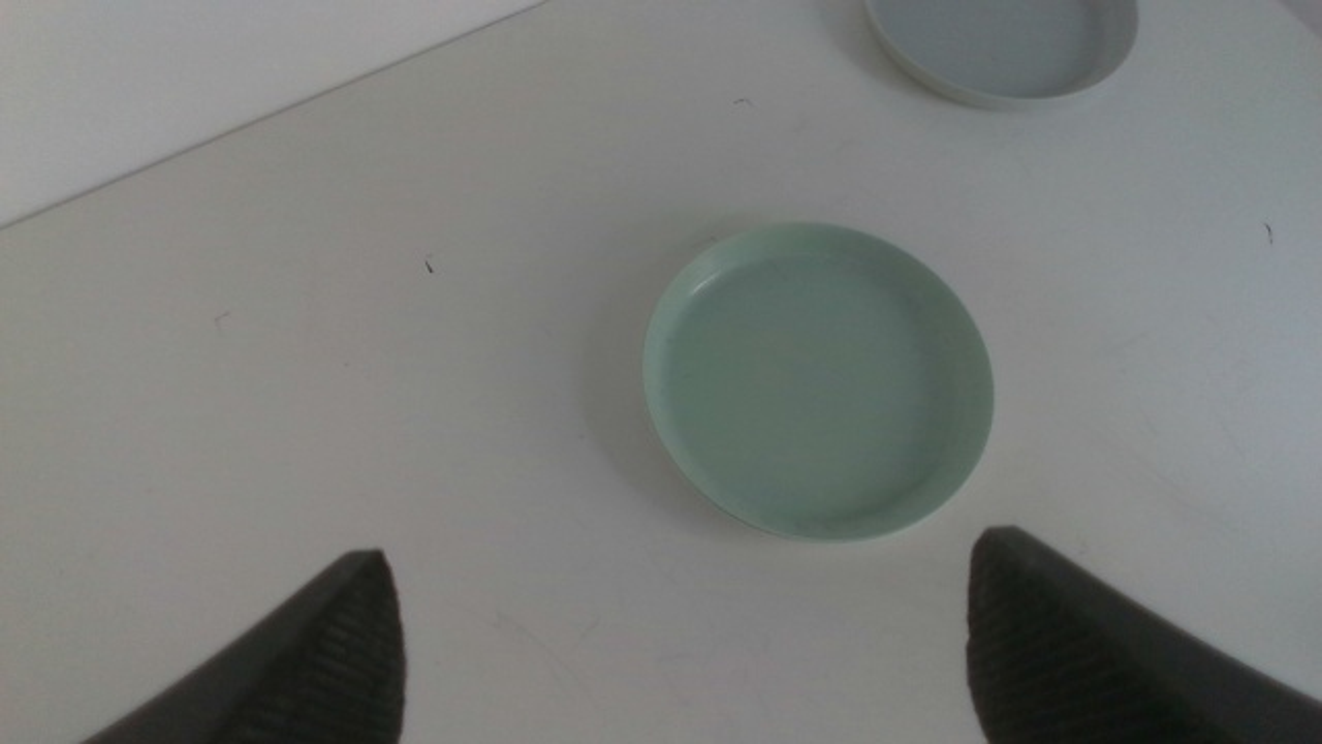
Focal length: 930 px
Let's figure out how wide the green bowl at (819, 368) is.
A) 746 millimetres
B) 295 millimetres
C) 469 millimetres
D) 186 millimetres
D
